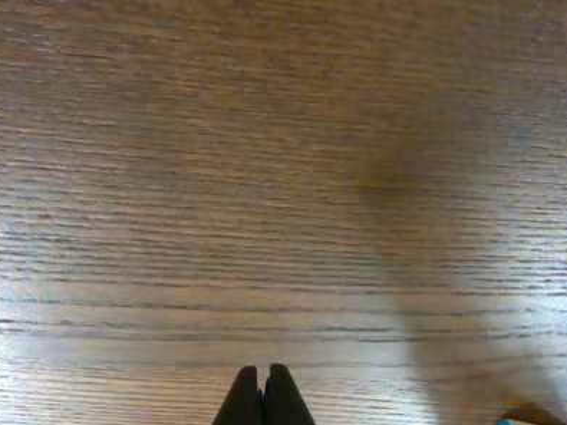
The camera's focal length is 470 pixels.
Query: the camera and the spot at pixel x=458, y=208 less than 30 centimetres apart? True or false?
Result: True.
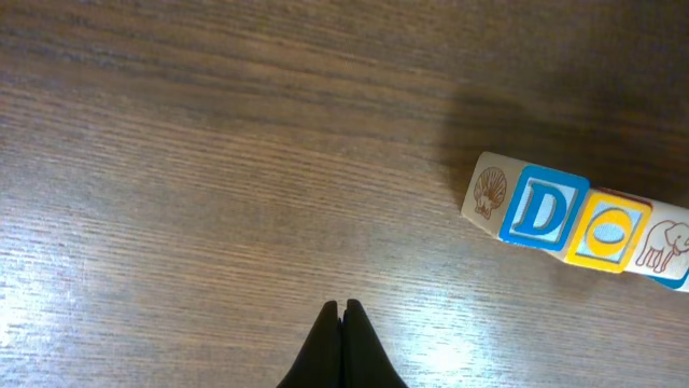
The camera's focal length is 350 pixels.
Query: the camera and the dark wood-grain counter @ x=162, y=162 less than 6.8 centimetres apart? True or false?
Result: False.
